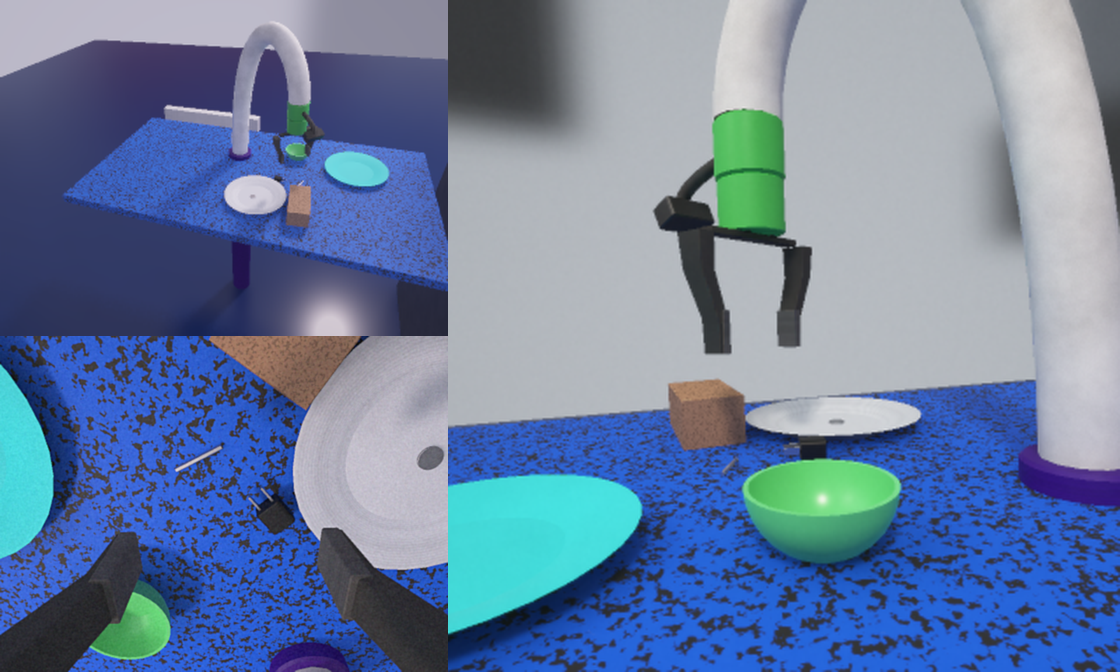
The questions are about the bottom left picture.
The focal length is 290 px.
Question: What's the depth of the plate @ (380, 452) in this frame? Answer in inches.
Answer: About 8.7 in.

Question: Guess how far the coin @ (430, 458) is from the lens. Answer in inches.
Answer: About 8.6 in.

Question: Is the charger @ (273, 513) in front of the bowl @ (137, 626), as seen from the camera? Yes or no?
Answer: Yes.

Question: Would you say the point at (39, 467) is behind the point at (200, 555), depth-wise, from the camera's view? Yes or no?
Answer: No.

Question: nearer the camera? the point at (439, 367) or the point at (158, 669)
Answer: The point at (439, 367).

